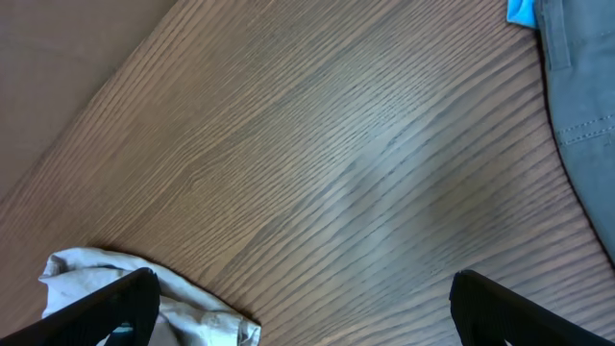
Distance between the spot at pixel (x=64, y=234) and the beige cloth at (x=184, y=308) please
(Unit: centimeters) approx. 20.4 centimeters
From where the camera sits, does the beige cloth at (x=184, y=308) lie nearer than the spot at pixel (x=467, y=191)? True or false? false
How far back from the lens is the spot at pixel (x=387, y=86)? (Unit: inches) approx. 10.4 inches
